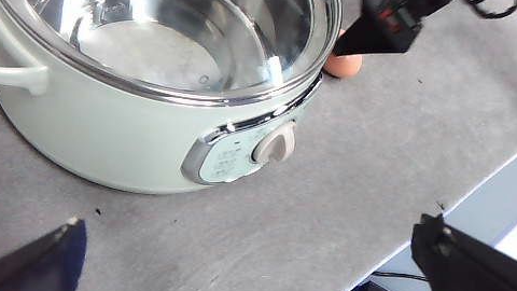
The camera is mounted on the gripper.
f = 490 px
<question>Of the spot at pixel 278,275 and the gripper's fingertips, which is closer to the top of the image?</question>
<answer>The gripper's fingertips</answer>
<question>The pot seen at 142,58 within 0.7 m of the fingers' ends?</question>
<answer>Yes</answer>
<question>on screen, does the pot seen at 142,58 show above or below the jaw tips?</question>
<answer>Above</answer>
